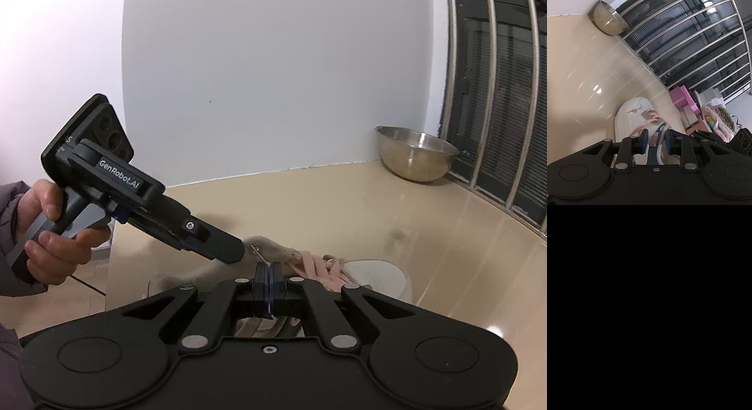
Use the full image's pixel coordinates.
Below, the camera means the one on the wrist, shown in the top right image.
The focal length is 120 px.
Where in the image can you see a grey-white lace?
(659, 153)

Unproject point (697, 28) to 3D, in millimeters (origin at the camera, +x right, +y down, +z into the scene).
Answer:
(333, -529, 651)

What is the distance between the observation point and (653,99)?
1.739 ft

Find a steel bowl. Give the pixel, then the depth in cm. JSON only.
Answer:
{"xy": [607, 20], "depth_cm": 37.6}

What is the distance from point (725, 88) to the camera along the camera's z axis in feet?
3.18

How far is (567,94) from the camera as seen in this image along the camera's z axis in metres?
0.17

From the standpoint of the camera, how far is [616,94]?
30.6cm

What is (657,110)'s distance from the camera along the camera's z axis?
0.49 m

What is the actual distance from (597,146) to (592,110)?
0.15 m

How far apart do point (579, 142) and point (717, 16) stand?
1021 mm

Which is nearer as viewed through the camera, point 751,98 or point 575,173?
point 575,173

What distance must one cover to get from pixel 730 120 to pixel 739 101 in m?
0.69

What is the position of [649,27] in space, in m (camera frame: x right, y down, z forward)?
(-0.003, -0.467, 0.619)

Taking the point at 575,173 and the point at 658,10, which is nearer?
the point at 575,173

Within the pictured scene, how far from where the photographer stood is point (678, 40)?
700mm

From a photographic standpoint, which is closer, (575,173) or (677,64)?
(575,173)

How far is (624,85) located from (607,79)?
7.7 centimetres

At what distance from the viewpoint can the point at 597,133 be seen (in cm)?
18.6

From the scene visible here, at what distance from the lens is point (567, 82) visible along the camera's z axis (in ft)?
0.59

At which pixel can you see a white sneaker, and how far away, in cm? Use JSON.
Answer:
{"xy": [631, 115], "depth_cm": 20.9}
